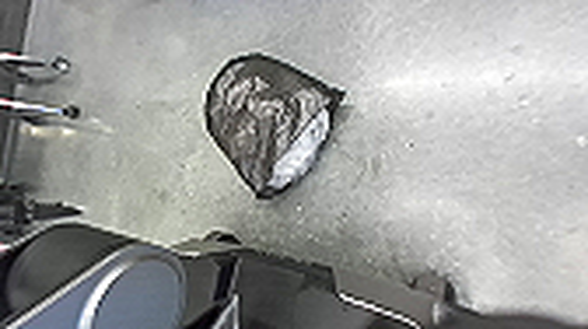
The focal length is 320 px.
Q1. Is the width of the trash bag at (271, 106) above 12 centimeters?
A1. Yes

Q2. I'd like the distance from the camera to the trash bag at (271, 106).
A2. Its depth is about 75.1 centimeters.

